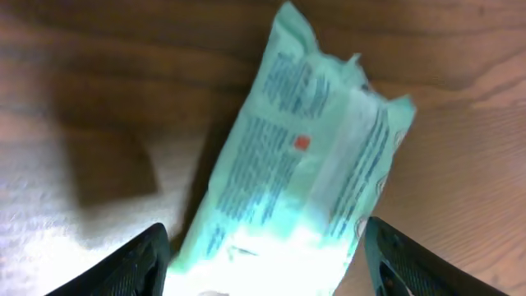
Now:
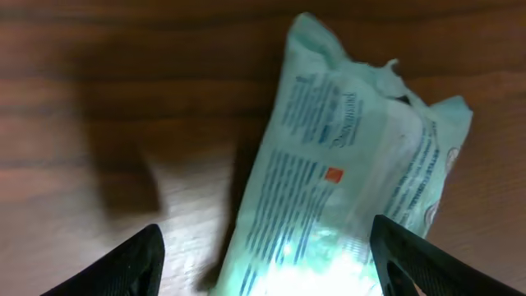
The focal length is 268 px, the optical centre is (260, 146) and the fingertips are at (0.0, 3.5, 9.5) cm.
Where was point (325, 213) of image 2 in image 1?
[293, 178]
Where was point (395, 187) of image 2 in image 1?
[354, 158]
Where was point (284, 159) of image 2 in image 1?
[262, 123]
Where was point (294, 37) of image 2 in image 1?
[278, 21]
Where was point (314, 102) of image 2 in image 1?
[291, 76]
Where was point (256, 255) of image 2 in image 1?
[227, 214]
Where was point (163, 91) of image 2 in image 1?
[149, 53]
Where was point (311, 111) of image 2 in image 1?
[288, 83]
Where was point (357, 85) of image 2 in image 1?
[326, 69]
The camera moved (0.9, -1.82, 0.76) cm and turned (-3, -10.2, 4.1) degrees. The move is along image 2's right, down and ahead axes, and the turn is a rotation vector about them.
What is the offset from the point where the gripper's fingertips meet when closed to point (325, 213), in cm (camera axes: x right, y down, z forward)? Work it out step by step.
Match in image 1: (293, 178)
Lens distortion: small
With the camera's turn undone = (293, 178) rotated by (3, 10.2, -4.1) degrees = (345, 161)
Parallax in y = 161 - 213 = -52 px
Pixels from centre = 161 - 146 = 15 px
Depth = (focal length · move down - pixels from centre · move ahead) / parallax = (268 · (-1.82) - 15 · 0.76) / (-52) = (-487.76 - 11.4) / (-52) = -499.16 / (-52) = 9.6 cm
Right of the camera = (x - centre x) · depth / focal length = (325 - 260) · 9.6 / 268 = 2.3 cm
Down from the camera = (y - centre y) · depth / focal length = (213 - 146) · 9.6 / 268 = 2.4 cm
From the fingertips = (right, down, depth) - fingertips = (2.3, 2.4, 9.6) - (0.0, 3.5, 9.5) = (2.3, -1.1, 0.1) cm
Between the fingers? maybe
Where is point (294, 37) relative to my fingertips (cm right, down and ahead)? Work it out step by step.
Match in image 1: (278, 21)
Lens distortion: small
With the camera's turn undone = (278, 21) rotated by (3, 10.2, -4.1) degrees = (318, -3)
Parallax in y = -3 - 37 = -40 px
Pixels from centre = -3 - 146 = -149 px
Depth = (focal length · move down - pixels from centre · move ahead) / parallax = (268 · (-1.82) - (-149) · 0.76) / (-40) = (-487.76 - (-113.24)) / (-40) = -374.52 / (-40) = 9.4 cm
Right of the camera = (x - centre x) · depth / focal length = (294 - 260) · 9.4 / 268 = 1.2 cm
Down from the camera = (y - centre y) · depth / focal length = (37 - 146) · 9.4 / 268 = -3.8 cm
From the fingertips = (right, down, depth) - fingertips = (1.2, -3.8, 9.4) - (0.0, 3.5, 9.5) = (1.2, -7.3, -0.1) cm
Between the fingers? no
